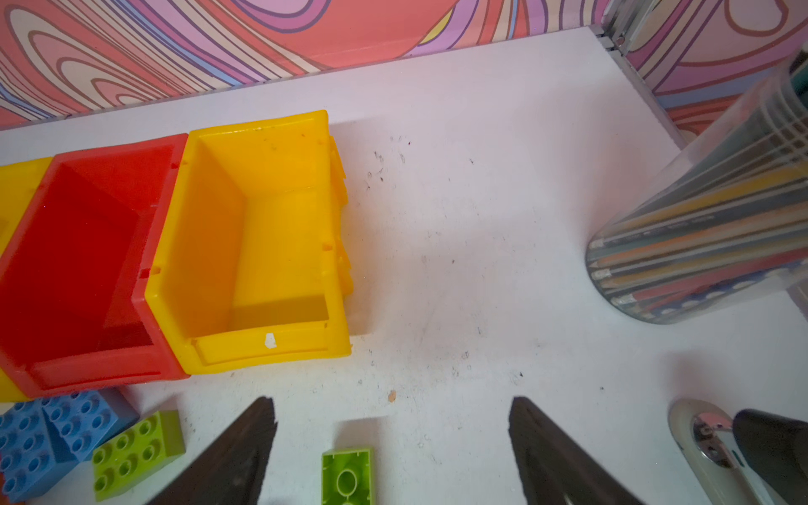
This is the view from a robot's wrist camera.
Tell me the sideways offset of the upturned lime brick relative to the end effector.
left: 0.03 m
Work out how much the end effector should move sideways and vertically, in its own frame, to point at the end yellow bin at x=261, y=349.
left: 0.10 m, down: 0.06 m
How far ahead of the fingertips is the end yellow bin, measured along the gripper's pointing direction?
roughly 0.09 m
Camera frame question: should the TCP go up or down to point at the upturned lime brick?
down
